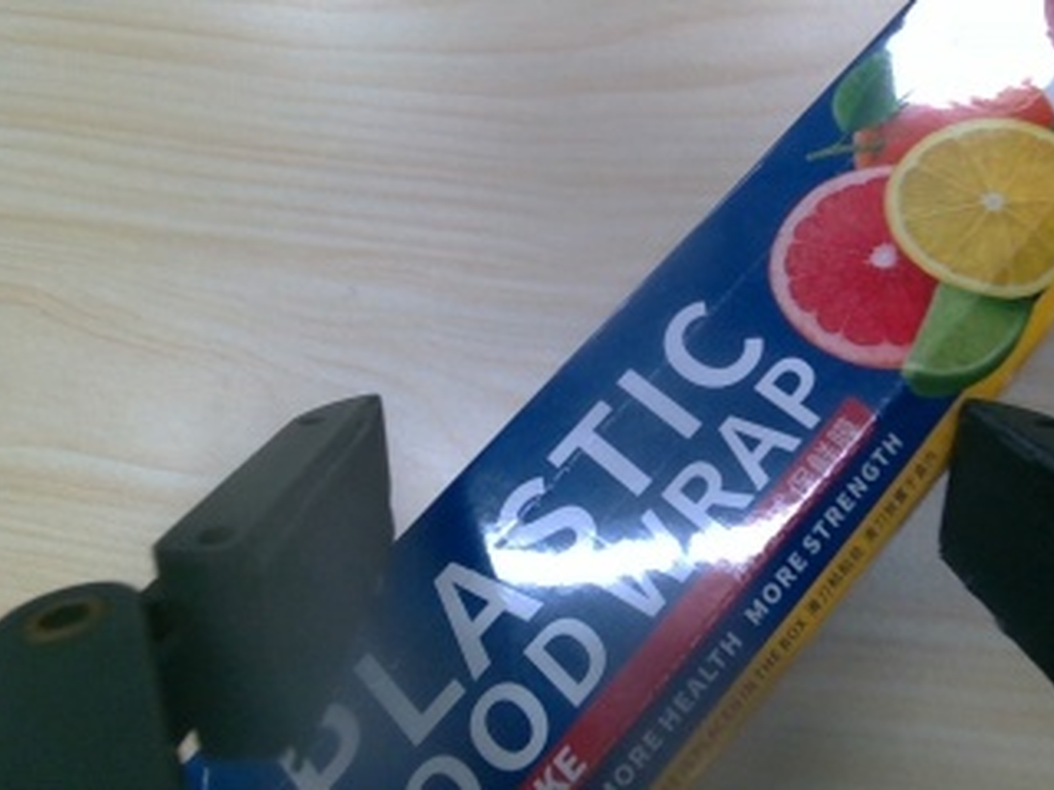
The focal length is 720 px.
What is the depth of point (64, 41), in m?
0.20
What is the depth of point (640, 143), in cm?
17.7
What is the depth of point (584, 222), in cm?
17.1
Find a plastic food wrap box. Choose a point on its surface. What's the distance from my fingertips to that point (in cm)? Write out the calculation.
Where the fingertips would meet: pixel (658, 436), depth ≈ 11.2 cm
Plastic food wrap box: pixel (624, 567), depth ≈ 8.3 cm
Ahead = object depth - fingertip depth = 8.3 - 11.2 = -2.9 cm
Right of the fingertips ≈ -0.6 cm
Down from the fingertips ≈ 1.4 cm
Distance = √(ahead² + right² + down²) = √((-2.9)² + (-0.6)² + 1.4²) = 3.3 cm
